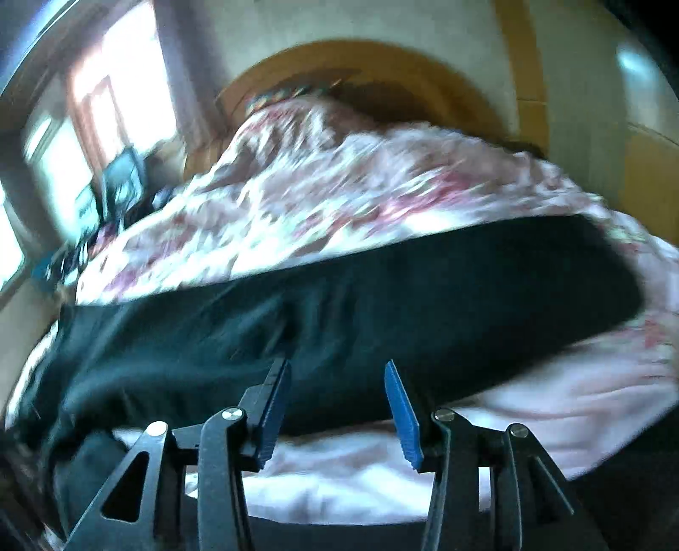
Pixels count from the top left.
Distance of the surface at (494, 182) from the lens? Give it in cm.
39.6 centimeters

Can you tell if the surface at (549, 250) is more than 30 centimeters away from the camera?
nope

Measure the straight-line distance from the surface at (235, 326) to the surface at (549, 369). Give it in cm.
28.2 centimeters

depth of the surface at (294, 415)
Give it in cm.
17.5 centimeters

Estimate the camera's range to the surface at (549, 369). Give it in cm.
12.9 centimeters

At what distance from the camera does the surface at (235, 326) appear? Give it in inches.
10.2 inches

